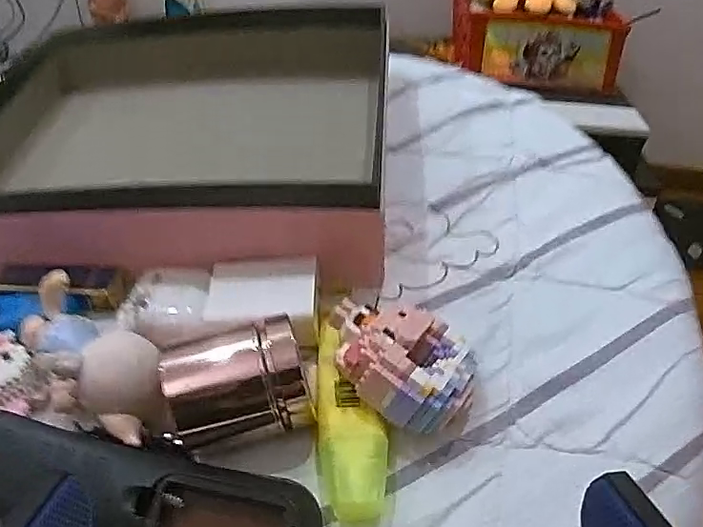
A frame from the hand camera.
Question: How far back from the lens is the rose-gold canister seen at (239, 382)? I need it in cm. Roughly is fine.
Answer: Maybe 21 centimetres.

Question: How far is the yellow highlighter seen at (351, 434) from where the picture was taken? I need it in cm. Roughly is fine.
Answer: The camera is 22 centimetres from the yellow highlighter seen at (351, 434).

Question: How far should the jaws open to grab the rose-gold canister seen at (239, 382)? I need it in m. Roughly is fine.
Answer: It measures about 0.05 metres.

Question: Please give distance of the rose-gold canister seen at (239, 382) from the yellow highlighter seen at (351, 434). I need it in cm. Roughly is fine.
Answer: It comes to 5 centimetres.

